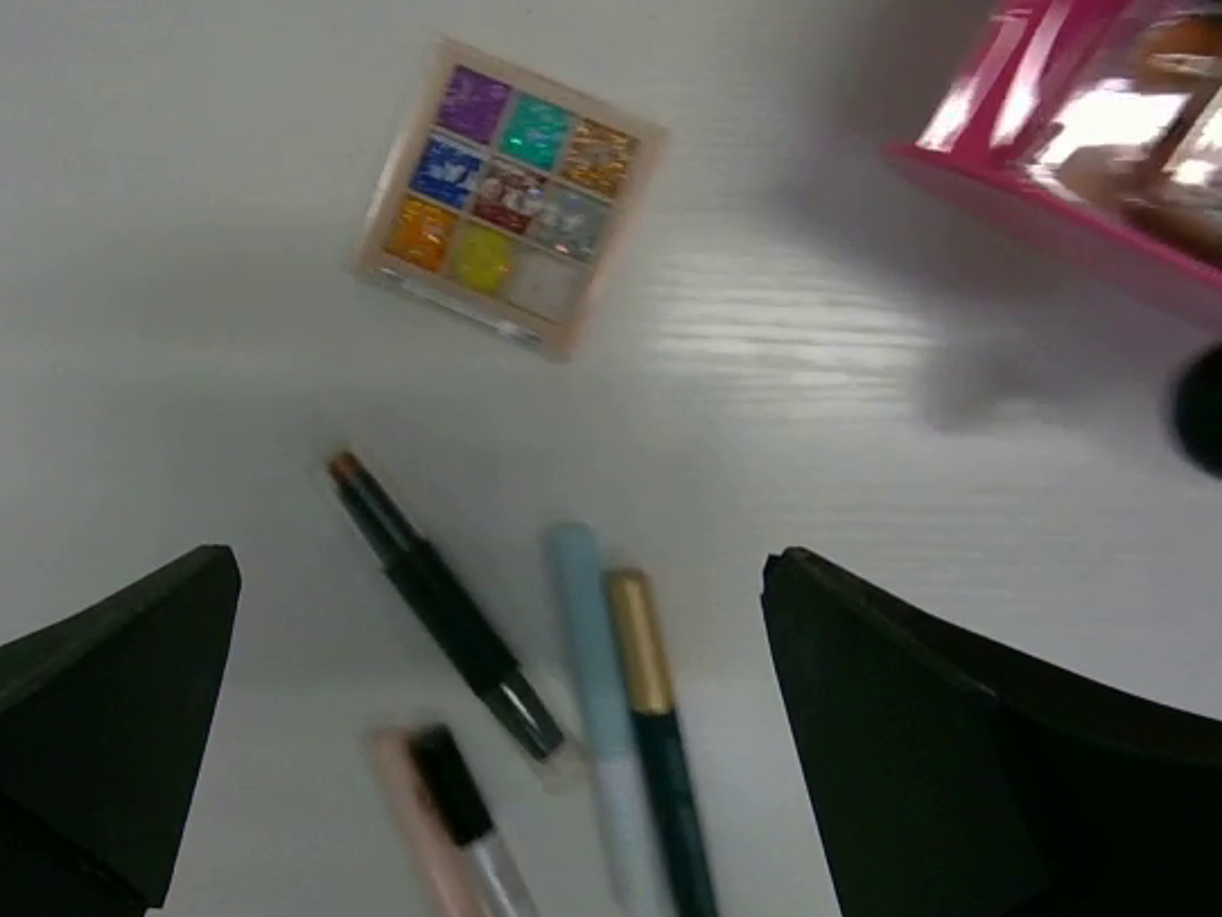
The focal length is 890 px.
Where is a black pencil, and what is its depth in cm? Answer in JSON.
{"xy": [446, 606], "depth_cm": 26.1}
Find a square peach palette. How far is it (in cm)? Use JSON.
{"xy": [504, 195], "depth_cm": 25.4}
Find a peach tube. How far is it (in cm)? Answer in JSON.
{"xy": [421, 841], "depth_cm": 27.5}
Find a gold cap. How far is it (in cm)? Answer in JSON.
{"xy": [640, 644], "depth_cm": 25.7}
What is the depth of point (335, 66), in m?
0.257
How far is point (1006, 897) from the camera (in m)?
0.078
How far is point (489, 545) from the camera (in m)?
0.268
